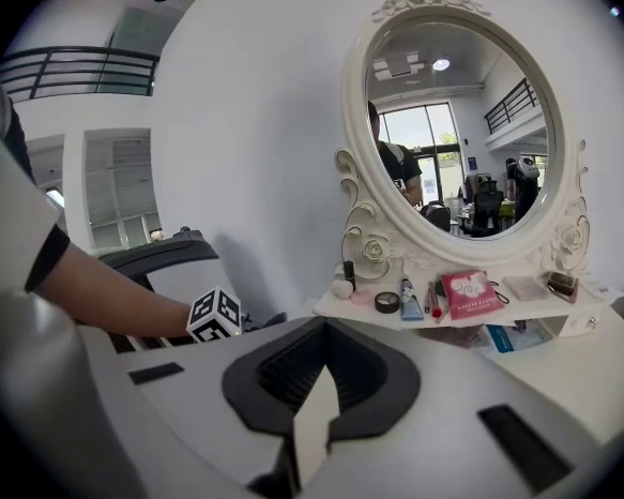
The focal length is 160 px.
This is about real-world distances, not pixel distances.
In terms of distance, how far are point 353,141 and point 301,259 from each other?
13.99 inches

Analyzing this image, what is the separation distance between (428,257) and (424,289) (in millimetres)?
70

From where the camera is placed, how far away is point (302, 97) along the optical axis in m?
0.314

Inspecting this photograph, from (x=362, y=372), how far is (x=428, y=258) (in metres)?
0.323

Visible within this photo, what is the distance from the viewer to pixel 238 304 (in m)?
0.292

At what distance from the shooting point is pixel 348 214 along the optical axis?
351 mm

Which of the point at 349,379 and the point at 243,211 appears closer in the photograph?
the point at 349,379

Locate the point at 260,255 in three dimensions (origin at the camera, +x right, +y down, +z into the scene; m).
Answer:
(-0.191, 0.023, 0.596)

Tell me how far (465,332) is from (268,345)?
1.242 feet

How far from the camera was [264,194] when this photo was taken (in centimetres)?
47.9

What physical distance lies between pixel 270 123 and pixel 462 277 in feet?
1.965

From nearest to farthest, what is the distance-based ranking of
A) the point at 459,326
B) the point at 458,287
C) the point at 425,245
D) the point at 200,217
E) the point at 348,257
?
1. the point at 459,326
2. the point at 458,287
3. the point at 425,245
4. the point at 348,257
5. the point at 200,217

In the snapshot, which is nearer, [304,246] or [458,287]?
[458,287]

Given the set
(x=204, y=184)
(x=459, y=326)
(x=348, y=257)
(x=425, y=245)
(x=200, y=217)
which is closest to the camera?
(x=459, y=326)

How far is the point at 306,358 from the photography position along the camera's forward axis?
0.281ft

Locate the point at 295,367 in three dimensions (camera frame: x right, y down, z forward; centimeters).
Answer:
(-1.0, 6.4, 7.8)

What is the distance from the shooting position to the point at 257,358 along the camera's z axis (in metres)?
0.063

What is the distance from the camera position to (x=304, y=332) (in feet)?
0.292

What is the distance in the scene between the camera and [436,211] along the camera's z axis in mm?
285

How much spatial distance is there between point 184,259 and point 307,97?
519 mm

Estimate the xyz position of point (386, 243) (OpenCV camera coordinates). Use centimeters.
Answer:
(16.1, -1.2, 32.7)

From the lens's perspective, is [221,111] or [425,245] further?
[221,111]

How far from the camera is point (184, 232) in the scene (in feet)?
1.618
